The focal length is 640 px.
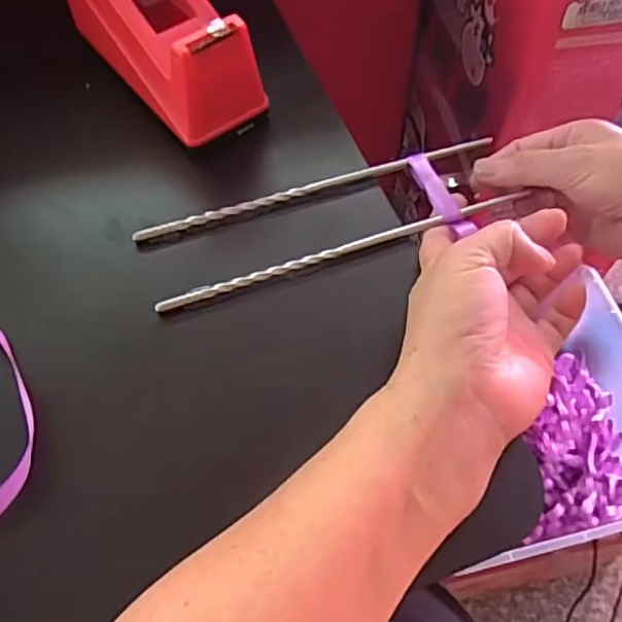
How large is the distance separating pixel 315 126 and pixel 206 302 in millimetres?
151

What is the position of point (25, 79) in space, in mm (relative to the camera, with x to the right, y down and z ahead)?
(-226, -183, 503)

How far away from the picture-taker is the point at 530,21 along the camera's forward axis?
46.6 centimetres

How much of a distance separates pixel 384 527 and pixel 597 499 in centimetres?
57.3

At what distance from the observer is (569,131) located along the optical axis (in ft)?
1.24

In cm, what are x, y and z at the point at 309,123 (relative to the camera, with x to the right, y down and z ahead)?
(-0.1, -12.3, 41.7)

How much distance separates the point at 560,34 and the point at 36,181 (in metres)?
0.43

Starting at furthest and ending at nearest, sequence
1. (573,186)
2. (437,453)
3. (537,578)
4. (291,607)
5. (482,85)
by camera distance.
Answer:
(537,578) → (482,85) → (573,186) → (437,453) → (291,607)

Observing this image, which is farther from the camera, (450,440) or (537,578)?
(537,578)

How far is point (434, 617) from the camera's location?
1.449 feet

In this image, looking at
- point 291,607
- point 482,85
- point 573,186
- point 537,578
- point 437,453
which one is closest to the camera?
point 291,607

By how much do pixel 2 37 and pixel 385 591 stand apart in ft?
1.58

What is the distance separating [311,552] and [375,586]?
30mm

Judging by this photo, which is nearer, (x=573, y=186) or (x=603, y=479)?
(x=573, y=186)

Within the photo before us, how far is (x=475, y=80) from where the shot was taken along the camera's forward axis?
0.57 metres

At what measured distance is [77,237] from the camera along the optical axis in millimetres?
532

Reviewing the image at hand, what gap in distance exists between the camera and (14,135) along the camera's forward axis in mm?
523

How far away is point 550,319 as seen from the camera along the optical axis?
1.080ft

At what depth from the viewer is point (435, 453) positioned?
0.24 m

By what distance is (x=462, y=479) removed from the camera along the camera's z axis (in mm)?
252

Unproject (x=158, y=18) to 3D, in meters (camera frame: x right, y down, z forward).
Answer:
(-0.095, -0.181, 0.394)

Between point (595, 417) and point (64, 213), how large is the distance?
623mm
